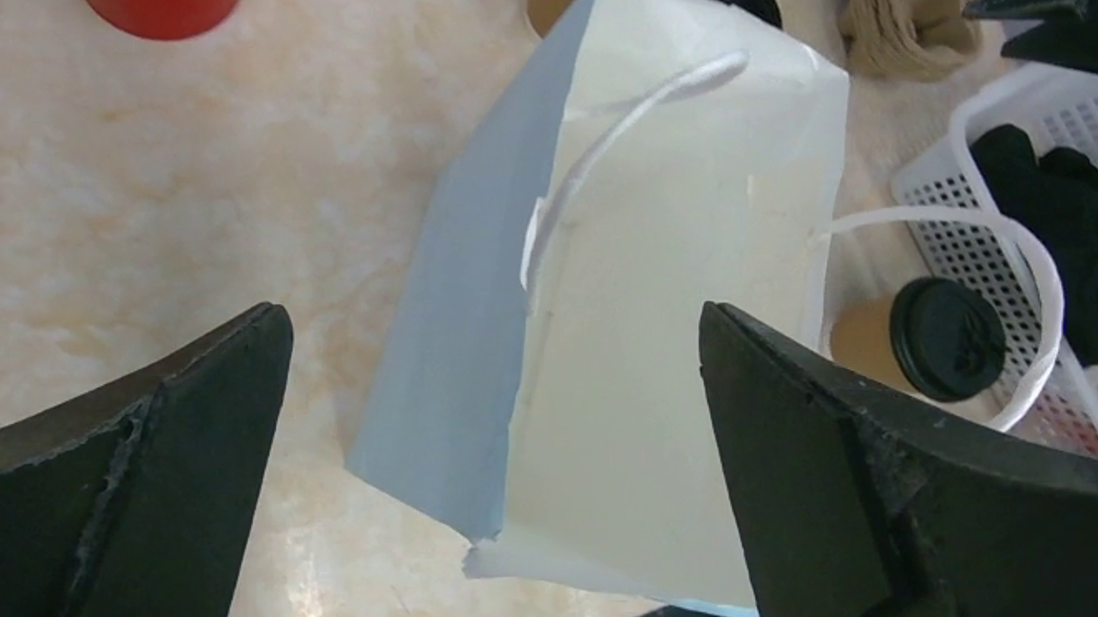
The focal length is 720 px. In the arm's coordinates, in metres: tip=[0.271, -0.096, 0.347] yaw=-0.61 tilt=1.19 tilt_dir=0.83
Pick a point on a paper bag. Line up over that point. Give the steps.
Paper bag: pixel (536, 436)
Where the gripper would land: (327, 405)
Gap right in the picture ≈ 0.041 m
Gap up in the picture ≈ -0.022 m
Picture right, in the arm's axes = (cos(yaw), sin(yaw)) = (cos(-0.61), sin(-0.61)) = (0.820, -0.573)
Picture up, in the arm's axes = (-sin(yaw), cos(yaw)) = (0.573, 0.820)
Move = gap right × picture right + gap up × picture up = 0.041 × (0.820, -0.573) + (-0.022) × (0.573, 0.820) = (0.021, -0.042) m
Target = tip + move = (0.271, -0.096) + (0.021, -0.042) = (0.292, -0.138) m
Length of the move = √(0.021² + (-0.042)²) = 0.047 m
Lined up already (within 0.02 m)? 0.047 ≥ 0.02, so no
